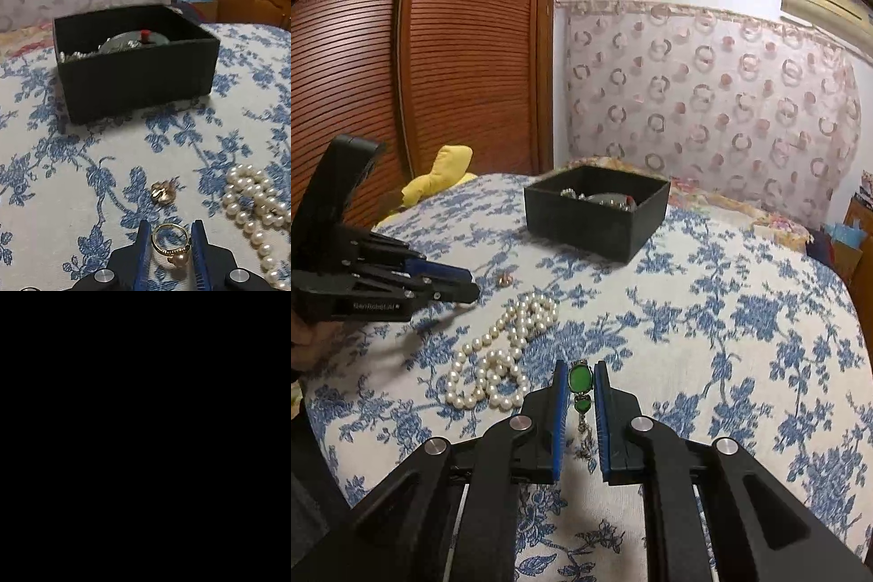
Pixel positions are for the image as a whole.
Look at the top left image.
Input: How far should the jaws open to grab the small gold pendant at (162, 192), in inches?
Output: Looks like 0.6 in.
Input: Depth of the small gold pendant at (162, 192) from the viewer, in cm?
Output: The small gold pendant at (162, 192) sits about 15.2 cm away.
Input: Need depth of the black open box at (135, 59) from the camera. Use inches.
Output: I'd estimate 6.5 in.
